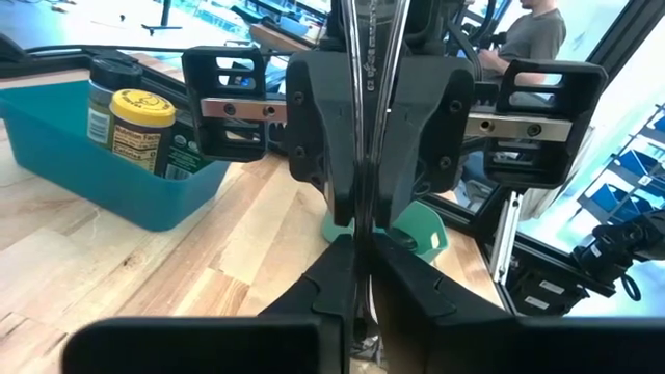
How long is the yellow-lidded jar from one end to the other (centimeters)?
Approximately 6.3 cm
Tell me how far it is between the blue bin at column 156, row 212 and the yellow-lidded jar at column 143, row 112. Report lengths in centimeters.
Approximately 8.9 cm
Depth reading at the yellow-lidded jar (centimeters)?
Approximately 27.7 cm
